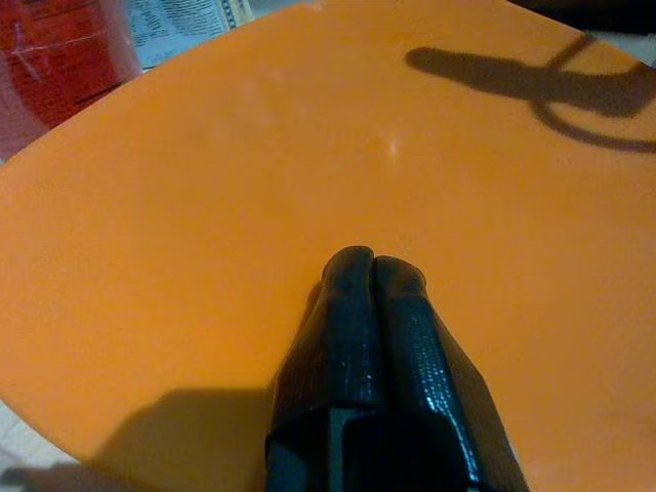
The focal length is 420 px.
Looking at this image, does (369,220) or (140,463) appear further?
(369,220)

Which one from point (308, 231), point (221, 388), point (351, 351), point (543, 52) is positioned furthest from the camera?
point (543, 52)

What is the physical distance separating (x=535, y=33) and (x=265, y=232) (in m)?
0.148

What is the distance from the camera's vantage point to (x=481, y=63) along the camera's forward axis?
0.581ft

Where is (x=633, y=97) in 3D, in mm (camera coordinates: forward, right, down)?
(154, 111, -54)

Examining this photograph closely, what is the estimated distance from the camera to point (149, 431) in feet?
0.271

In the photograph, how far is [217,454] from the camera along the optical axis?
7.9 cm

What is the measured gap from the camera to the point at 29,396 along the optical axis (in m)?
0.087

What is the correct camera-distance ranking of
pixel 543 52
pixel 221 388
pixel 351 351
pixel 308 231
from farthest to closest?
pixel 543 52
pixel 308 231
pixel 221 388
pixel 351 351

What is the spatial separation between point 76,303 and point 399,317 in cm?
8.3

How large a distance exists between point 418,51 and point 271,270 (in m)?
0.131

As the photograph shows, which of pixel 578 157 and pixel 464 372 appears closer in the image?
pixel 464 372

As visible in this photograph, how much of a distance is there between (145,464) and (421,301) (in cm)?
6.0

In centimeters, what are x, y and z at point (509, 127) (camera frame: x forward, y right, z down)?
(15.9, 6.7, -4.5)

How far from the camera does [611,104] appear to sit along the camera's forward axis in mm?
155

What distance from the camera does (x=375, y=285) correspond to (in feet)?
0.265

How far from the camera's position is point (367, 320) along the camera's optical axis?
6.8 cm

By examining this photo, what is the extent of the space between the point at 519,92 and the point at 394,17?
72 millimetres

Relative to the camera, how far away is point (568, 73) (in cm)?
16.6

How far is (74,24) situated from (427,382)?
23.0 cm

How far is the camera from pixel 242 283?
4.33 inches

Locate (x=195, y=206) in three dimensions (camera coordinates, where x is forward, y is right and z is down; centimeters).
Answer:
(13.0, -4.3, -1.2)

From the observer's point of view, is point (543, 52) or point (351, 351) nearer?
point (351, 351)
